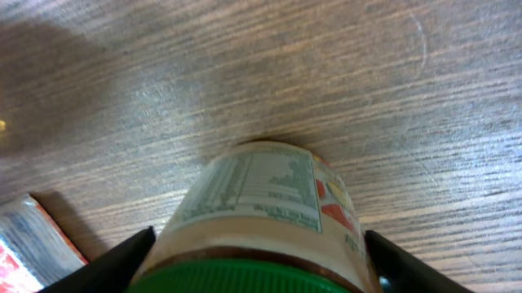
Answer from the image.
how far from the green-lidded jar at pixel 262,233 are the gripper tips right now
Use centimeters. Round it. 4
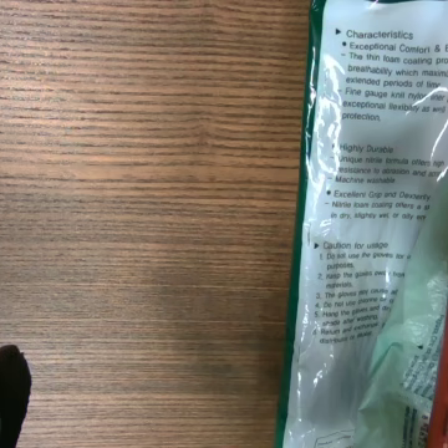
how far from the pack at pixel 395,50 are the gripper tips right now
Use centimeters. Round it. 10
